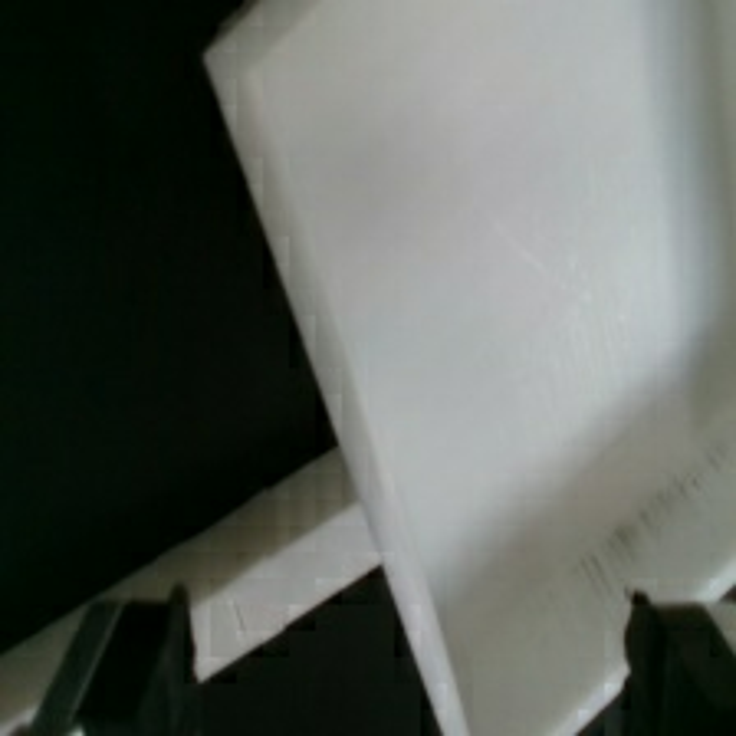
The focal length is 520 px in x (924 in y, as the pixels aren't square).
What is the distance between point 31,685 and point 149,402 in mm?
81

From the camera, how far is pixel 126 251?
0.198m

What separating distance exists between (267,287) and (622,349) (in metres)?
0.133

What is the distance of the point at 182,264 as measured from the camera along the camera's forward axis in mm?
203

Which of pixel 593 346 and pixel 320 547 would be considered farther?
pixel 320 547

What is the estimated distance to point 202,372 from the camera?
0.214 meters

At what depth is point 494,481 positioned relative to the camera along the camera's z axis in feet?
0.444

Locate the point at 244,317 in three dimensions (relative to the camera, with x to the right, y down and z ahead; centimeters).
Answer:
(-5.3, -1.0, 21.2)

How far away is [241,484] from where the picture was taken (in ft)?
0.751

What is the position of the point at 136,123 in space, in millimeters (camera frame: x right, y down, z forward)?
(-86, -49, 188)

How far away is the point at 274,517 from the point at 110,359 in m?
0.074

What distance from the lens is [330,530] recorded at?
8.20 inches

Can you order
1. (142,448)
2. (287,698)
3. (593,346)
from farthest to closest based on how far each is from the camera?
(287,698) > (142,448) > (593,346)

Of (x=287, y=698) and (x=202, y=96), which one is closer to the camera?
(x=202, y=96)

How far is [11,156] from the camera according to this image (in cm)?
18.3

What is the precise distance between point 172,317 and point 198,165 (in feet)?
0.119

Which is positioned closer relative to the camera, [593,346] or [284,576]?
[593,346]

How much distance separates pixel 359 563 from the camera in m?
0.214

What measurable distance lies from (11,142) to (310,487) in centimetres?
13.1

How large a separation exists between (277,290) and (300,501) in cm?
5.1

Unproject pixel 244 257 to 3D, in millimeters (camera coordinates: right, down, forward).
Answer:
(-51, -23, 207)

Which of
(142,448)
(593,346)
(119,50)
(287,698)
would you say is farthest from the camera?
(287,698)

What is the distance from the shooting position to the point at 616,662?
0.422 feet
